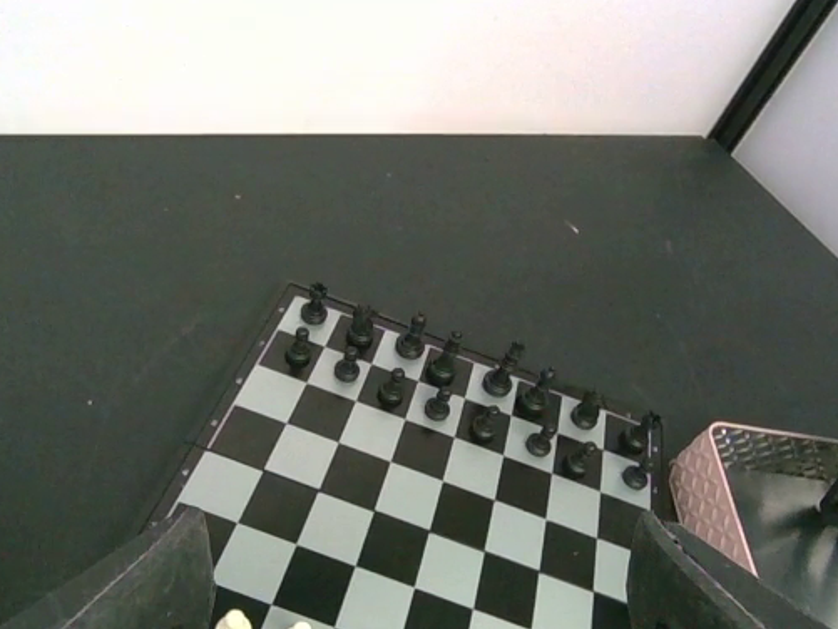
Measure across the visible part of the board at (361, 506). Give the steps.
True size ≈ 27.8 cm
Opposite edges: (159, 506), (649, 506)
Size in the image = 649 - 159 = 490 px
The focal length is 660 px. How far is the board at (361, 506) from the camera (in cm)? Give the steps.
Depth = focal length * true size / size in the image = 660 * 27.8 / 490 = 37.4 cm
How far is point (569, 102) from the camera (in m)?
0.712
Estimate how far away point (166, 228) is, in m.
0.471
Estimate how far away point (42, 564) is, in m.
0.306
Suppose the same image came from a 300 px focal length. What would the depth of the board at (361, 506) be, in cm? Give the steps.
Depth = focal length * true size / size in the image = 300 * 27.8 / 490 = 17.0 cm
